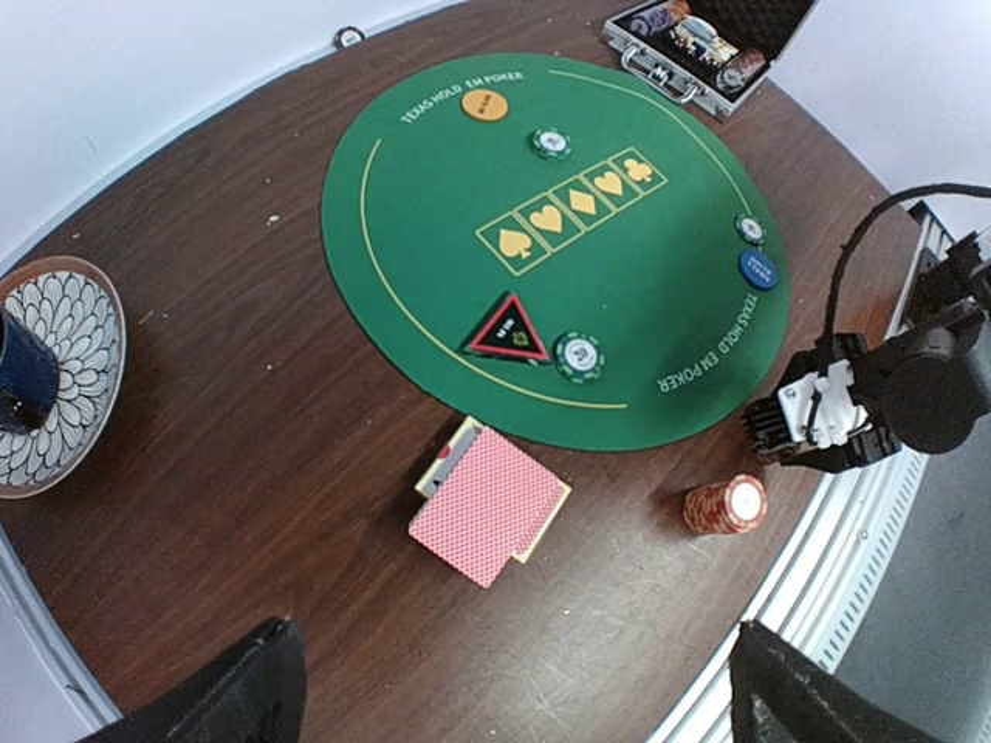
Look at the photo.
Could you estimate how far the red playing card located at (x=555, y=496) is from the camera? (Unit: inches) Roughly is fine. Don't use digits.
fourteen inches

